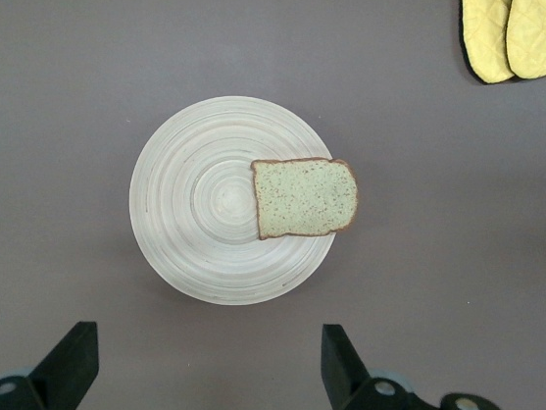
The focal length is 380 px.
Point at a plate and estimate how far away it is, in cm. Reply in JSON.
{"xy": [191, 190], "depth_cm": 55.8}
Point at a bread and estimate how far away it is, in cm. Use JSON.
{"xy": [307, 197], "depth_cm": 52.9}
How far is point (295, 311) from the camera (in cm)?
59.8
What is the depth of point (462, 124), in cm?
57.0
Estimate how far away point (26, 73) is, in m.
0.540
